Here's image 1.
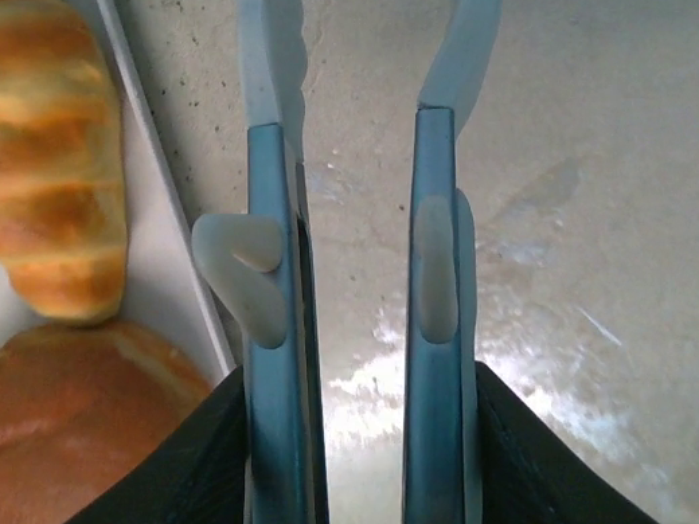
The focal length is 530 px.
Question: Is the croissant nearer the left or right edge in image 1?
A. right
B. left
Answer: B

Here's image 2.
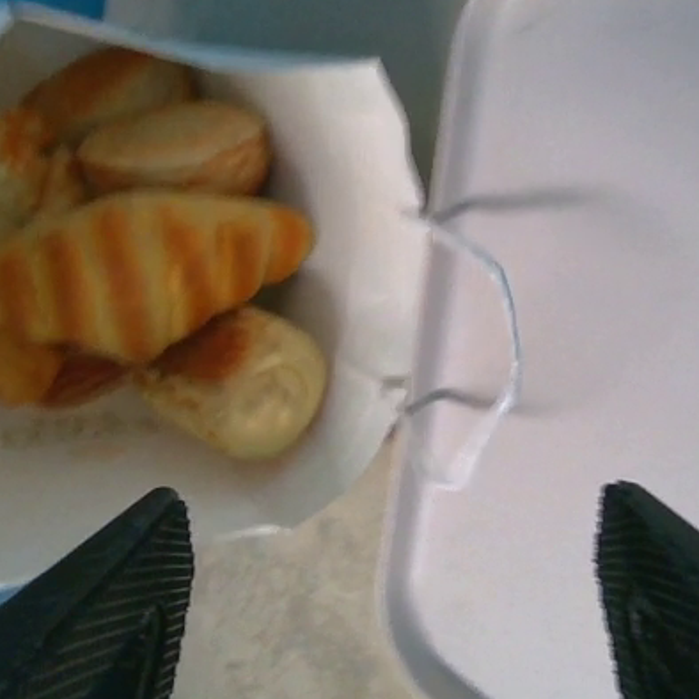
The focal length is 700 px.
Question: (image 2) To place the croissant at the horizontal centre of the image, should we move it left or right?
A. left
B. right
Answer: B

